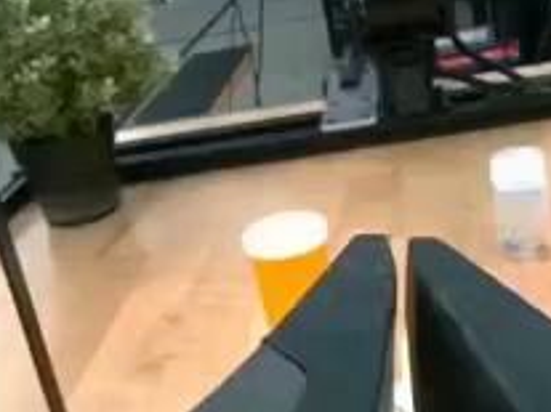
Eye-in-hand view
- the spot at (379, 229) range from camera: 598 millimeters.
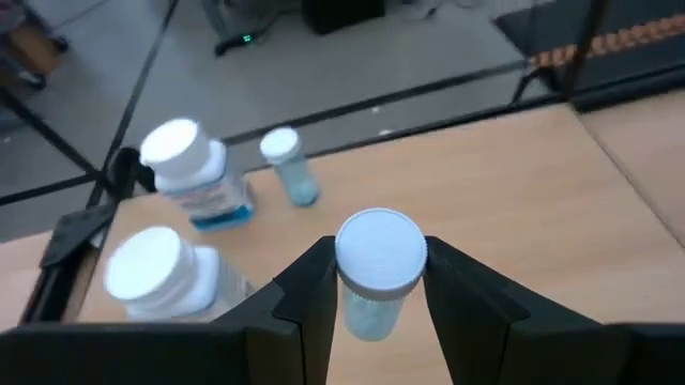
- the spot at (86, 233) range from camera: 330 millimeters.
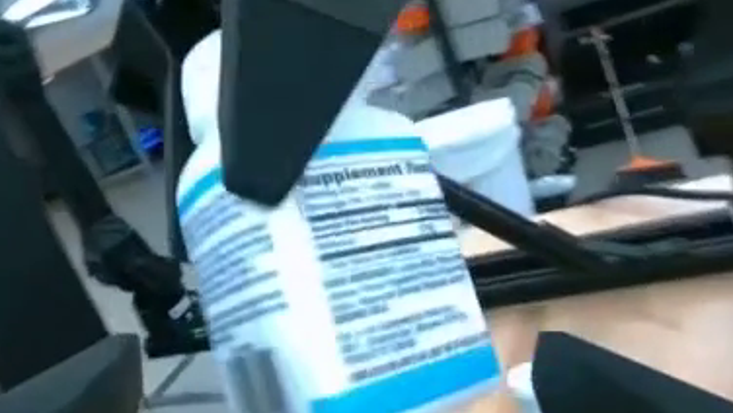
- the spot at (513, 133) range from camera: 2369 millimeters.
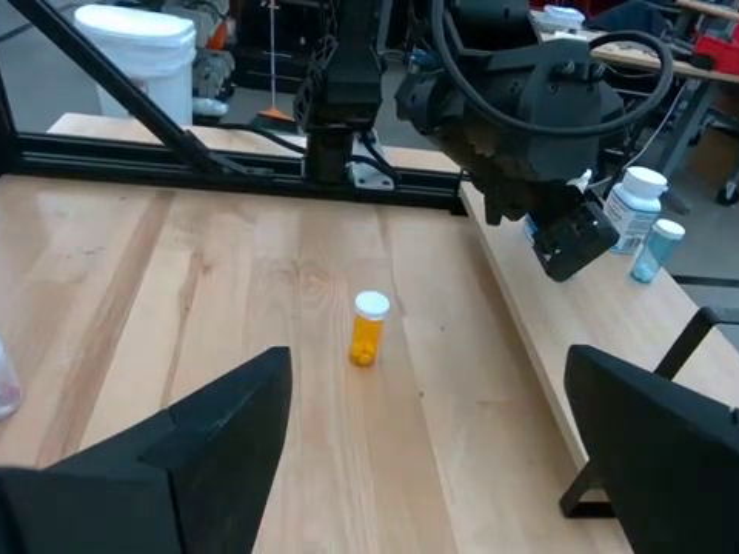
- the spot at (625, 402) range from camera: 82 millimeters.
